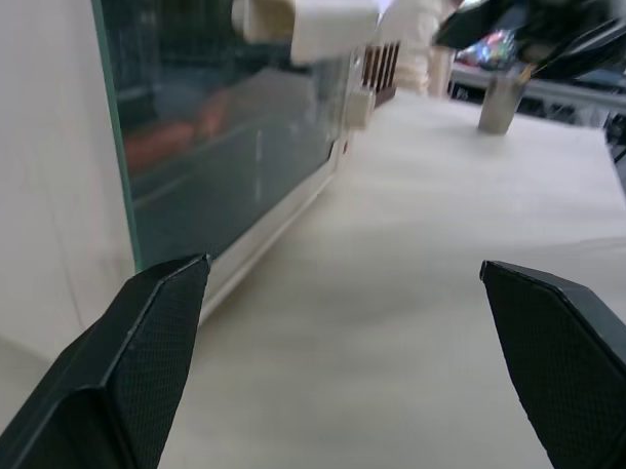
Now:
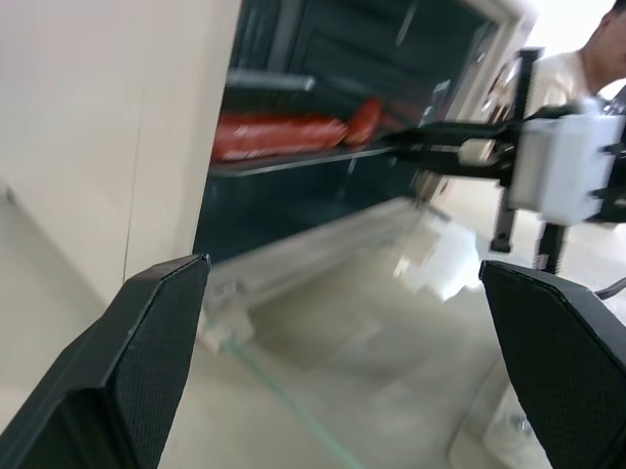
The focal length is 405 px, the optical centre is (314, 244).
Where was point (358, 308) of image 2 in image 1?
[316, 296]
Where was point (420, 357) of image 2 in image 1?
[384, 321]
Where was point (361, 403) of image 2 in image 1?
[347, 382]
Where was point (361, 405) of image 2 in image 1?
[348, 384]
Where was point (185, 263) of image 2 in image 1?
on the gripper
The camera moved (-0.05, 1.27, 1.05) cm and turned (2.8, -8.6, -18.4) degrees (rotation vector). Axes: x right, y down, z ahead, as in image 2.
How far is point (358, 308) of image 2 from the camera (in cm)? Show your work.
In image 1: (316, 296)
Lens distortion: small
Without the rotation = (316, 296) rotated by (-2.8, 8.6, 18.4) degrees = (356, 324)
Parallax in y = 324 - 308 = 16 px
Pixels from centre = 324 - 244 = 80 px
Depth = (focal length · move down - pixels from centre · move ahead) / parallax = (405 · 1.27 - 80 · 1.05) / 16 = (514.35 - 84) / 16 = 430.35 / 16 = 26.9 cm
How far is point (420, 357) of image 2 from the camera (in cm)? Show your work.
In image 1: (384, 321)
Lens distortion: small
Without the rotation = (384, 321) rotated by (-2.8, 8.6, 18.4) degrees = (416, 373)
Parallax in y = 373 - 357 = 16 px
Pixels from centre = 373 - 244 = 129 px
Depth = (focal length · move down - pixels from centre · move ahead) / parallax = (405 · 1.27 - 129 · 1.05) / 16 = (514.35 - 135.45) / 16 = 378.9 / 16 = 23.7 cm
